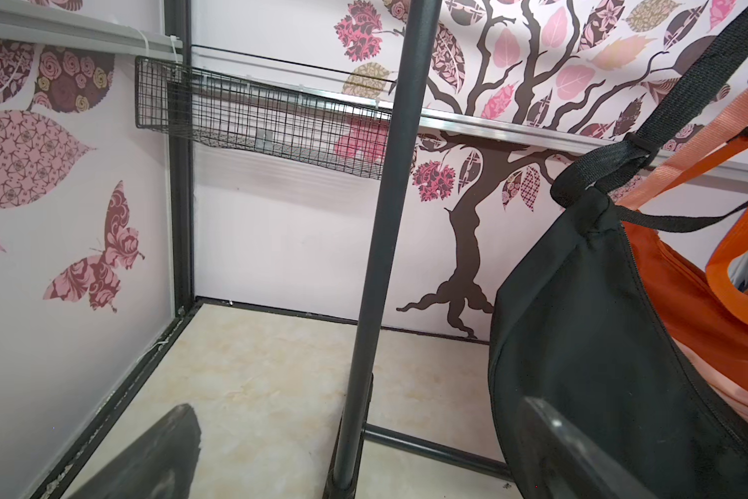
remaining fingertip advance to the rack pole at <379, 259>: 7.3 inches
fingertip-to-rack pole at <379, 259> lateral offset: 0.9 inches right
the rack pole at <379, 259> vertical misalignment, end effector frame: 2.3 inches down
